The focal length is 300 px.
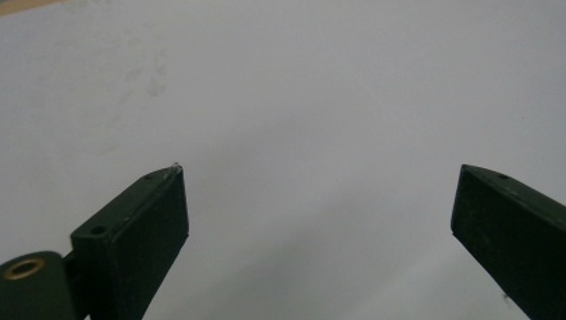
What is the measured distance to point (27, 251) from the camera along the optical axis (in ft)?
0.511

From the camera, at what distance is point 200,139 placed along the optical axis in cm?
19.4

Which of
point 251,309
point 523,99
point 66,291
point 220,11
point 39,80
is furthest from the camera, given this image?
point 220,11

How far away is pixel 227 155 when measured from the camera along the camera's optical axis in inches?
7.32

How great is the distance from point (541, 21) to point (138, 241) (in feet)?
1.124

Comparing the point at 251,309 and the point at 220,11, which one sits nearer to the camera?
the point at 251,309

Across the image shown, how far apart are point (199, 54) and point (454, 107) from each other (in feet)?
0.640

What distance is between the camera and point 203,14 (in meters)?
0.282

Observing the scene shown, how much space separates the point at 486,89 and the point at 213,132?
0.626ft

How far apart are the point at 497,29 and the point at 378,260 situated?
0.232 meters

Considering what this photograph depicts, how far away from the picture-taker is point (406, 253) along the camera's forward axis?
0.477 ft

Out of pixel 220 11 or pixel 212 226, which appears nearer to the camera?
pixel 212 226

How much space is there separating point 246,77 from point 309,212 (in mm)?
119

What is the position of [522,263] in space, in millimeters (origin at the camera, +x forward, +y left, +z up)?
(72, -58, -25)

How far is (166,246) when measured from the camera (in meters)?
0.080

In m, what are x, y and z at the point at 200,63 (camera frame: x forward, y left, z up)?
(0.240, 0.065, 0.077)

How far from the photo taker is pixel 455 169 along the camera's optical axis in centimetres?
17.2

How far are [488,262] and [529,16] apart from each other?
11.10 inches

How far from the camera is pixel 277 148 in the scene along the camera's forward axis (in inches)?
7.37

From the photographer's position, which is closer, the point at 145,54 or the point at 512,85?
the point at 512,85

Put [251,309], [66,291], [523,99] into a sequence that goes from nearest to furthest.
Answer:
[66,291] → [251,309] → [523,99]

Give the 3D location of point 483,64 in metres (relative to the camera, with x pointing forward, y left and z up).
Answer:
(0.224, -0.151, 0.072)

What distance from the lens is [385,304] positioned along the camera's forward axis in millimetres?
133
